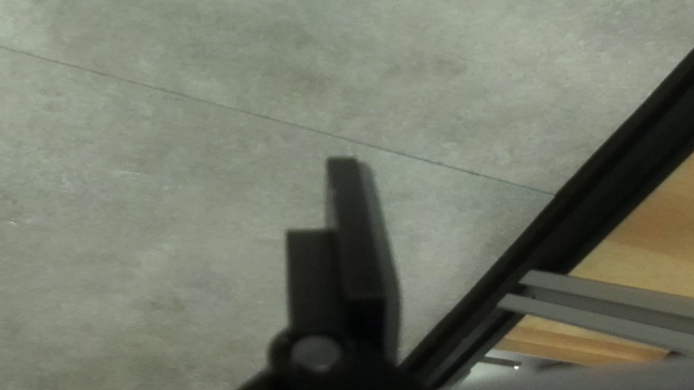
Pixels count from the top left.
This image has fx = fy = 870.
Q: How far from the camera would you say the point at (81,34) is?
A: 28.7 cm
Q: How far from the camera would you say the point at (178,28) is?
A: 29.1 cm
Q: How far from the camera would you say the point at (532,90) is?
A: 34.0 cm
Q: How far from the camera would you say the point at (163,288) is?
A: 39.2 cm
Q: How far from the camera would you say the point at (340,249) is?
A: 12.4 cm
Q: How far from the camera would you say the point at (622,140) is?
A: 36.2 cm
